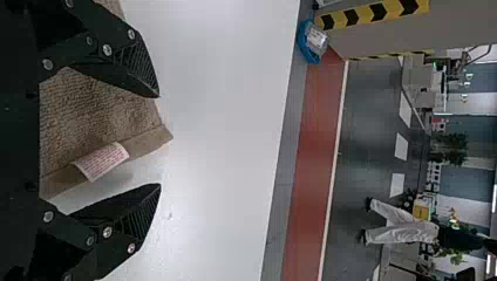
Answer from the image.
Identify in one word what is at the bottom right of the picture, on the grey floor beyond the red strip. Person
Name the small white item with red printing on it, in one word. Label
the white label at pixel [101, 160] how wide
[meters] Looks like 0.017 m.
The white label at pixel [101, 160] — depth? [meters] Somewhere near 0.179 m.
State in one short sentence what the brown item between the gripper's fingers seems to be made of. It seems to be made of soft, textured fabric.
